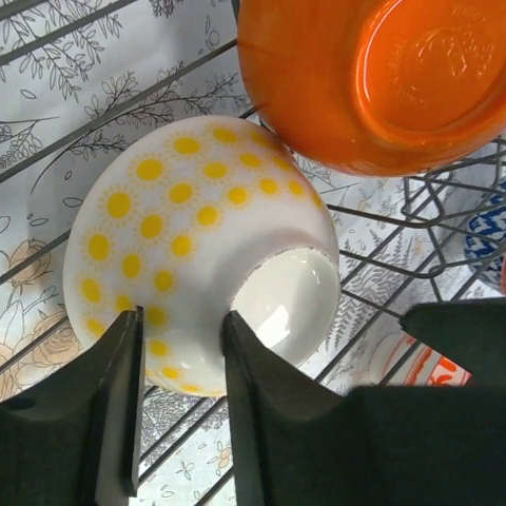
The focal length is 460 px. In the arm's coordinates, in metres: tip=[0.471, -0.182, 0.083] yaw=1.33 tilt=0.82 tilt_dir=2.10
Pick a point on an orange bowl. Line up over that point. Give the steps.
Orange bowl: at (390, 81)
Where the gripper would land: (183, 314)
Offset right in the picture ≈ 0.056 m
Offset up in the picture ≈ 0.073 m
Picture right, in the arm's axes = (cos(yaw), sin(yaw)) = (cos(1.33), sin(1.33)) = (0.238, 0.971)
Picture up, in the arm's axes = (-sin(yaw), cos(yaw)) = (-0.971, 0.238)
Move = offset right × picture right + offset up × picture up = 0.056 × (0.238, 0.971) + 0.073 × (-0.971, 0.238) = (-0.058, 0.072) m
Target = tip + move = (0.471, -0.182) + (-0.058, 0.072) = (0.413, -0.110) m
Length of the move = √((-0.058)² + 0.072²) = 0.092 m
Already lined up (within 0.02 m)? 0.092 ≥ 0.02, so no
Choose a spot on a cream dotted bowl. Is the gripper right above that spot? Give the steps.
Cream dotted bowl: at (205, 237)
Where the gripper would land: (183, 314)
Offset right in the picture ≈ 0.005 m
Offset up in the picture ≈ 0.027 m
Picture right, in the arm's axes = (cos(yaw), sin(yaw)) = (cos(1.33), sin(1.33)) = (0.238, 0.971)
Picture up, in the arm's axes = (-sin(yaw), cos(yaw)) = (-0.971, 0.238)
Move = offset right × picture right + offset up × picture up = 0.005 × (0.238, 0.971) + 0.027 × (-0.971, 0.238) = (-0.025, 0.011) m
Target = tip + move = (0.471, -0.182) + (-0.025, 0.011) = (0.446, -0.171) m
Length of the move = √((-0.025)² + 0.011²) = 0.027 m
Lined up (within 0.02 m)? 0.027 ≥ 0.02, so no
